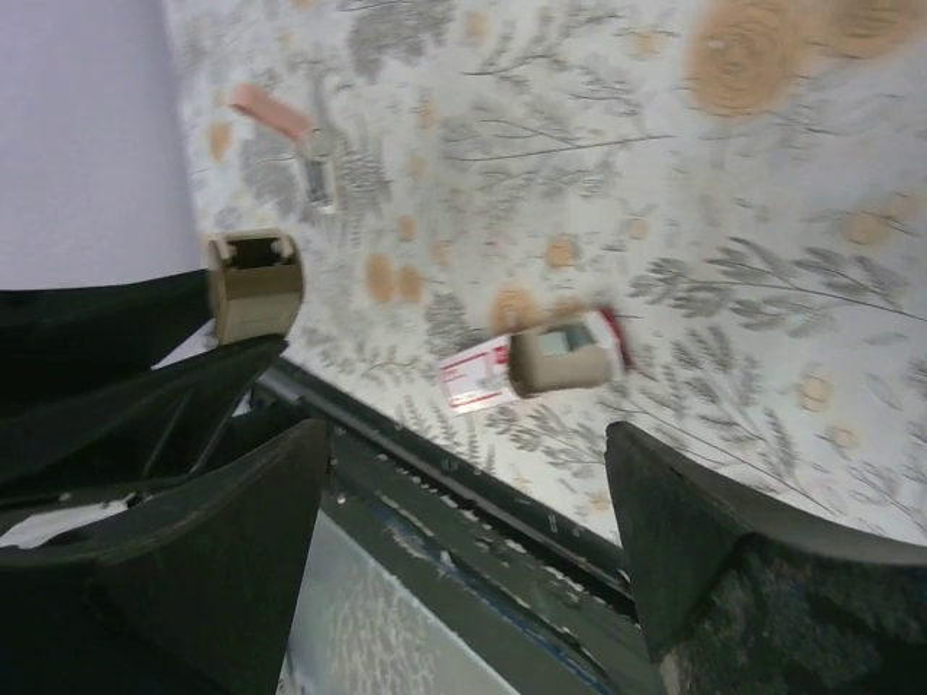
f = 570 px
<question>Determine the physical width of the box at (577, 351). Answer in centimeters.</question>
<answer>3.7</answer>
<question>2cm of clearance, enough for the beige stapler at (255, 268)? Return a boolean.</question>
<answer>False</answer>
<question>For the box at (577, 351) and the beige stapler at (255, 268), which is farther from the camera?</question>
<answer>box</answer>
